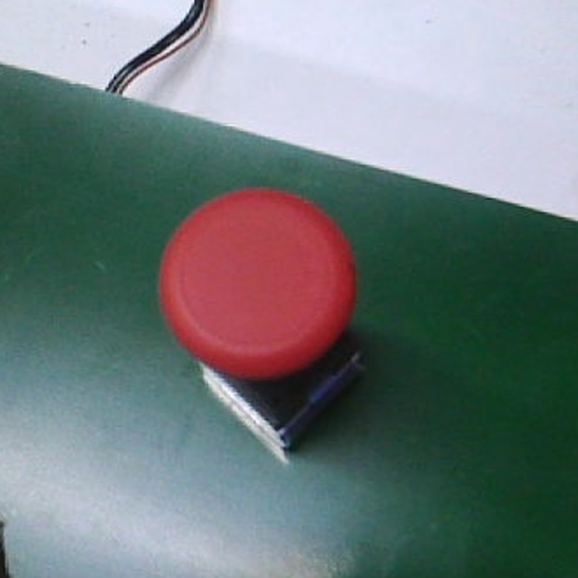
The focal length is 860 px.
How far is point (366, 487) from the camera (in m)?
0.225
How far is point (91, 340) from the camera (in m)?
0.237
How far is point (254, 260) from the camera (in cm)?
16.2
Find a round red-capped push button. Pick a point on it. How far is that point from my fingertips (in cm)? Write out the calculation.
Where the fingertips would meet: at (315, 574), depth ≈ 11.7 cm
Round red-capped push button: at (258, 265), depth ≈ 16.2 cm
Forward = object depth - fingertip depth = 16.2 - 11.7 = 4.5 cm
Right of the fingertips ≈ -1.0 cm
Down from the fingertips ≈ -4.6 cm
Distance = √(forward² + right² + down²) = √(4.5² + (-1.0)² + (-4.6)²) = 6.5 cm
